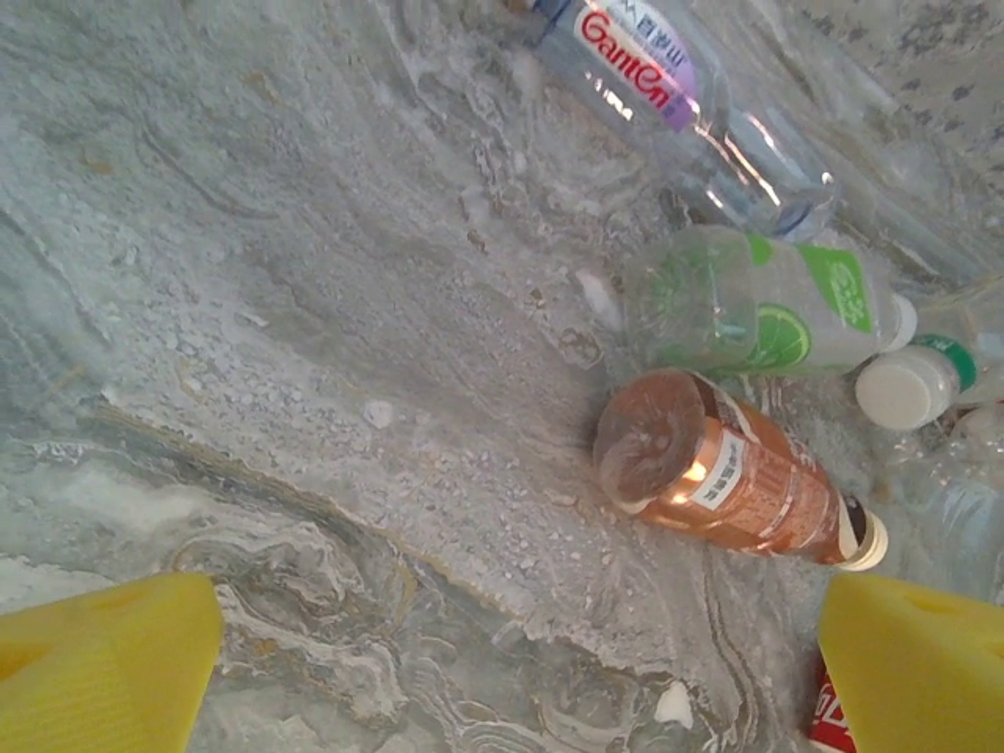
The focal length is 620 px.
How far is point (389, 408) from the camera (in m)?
0.23
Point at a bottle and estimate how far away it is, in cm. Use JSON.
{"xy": [687, 458], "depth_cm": 21.0}
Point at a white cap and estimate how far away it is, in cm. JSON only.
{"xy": [907, 385], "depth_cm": 31.1}
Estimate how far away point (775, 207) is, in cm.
28.9
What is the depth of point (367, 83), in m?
0.24
